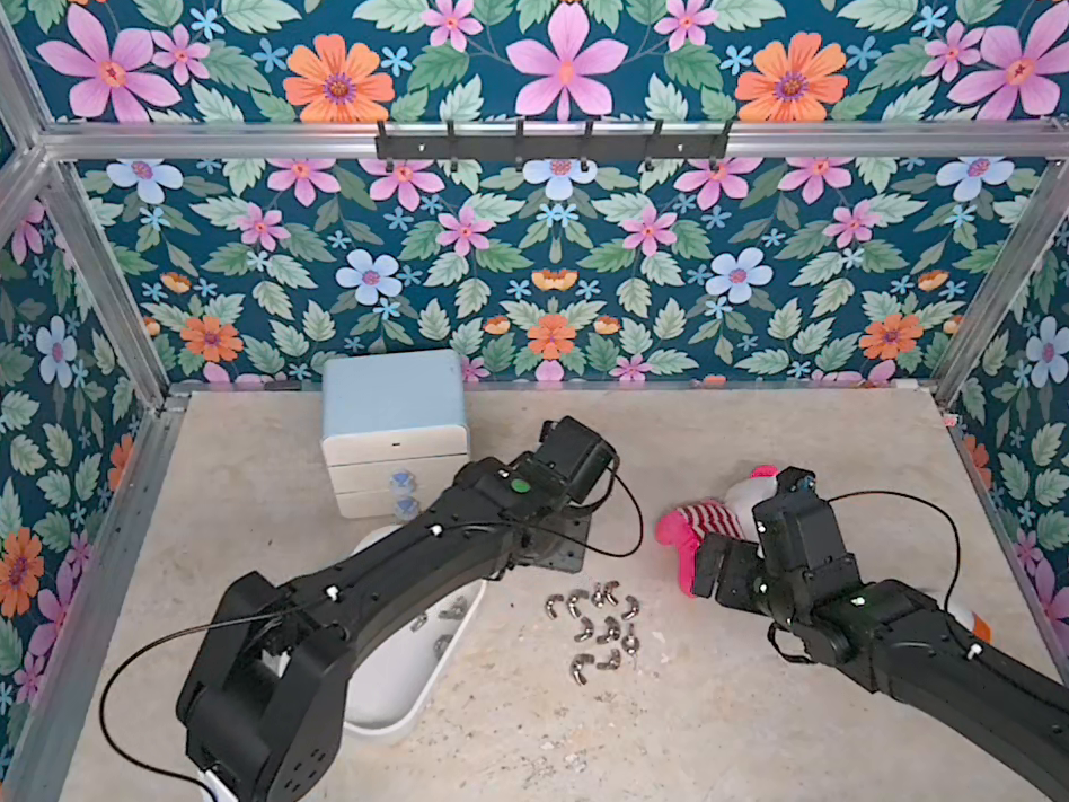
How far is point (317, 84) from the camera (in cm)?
91.6
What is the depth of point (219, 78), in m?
0.91
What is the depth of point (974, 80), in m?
0.92
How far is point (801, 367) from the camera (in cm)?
124.5
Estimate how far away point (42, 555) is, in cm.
100.6
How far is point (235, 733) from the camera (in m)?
0.51
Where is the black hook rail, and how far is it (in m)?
(518, 144), 0.937 m
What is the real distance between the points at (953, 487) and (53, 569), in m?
1.18
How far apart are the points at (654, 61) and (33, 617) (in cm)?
95.9
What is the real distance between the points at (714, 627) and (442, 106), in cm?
67.8
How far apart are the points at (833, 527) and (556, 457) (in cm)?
23.6
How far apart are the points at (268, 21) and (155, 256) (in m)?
0.37
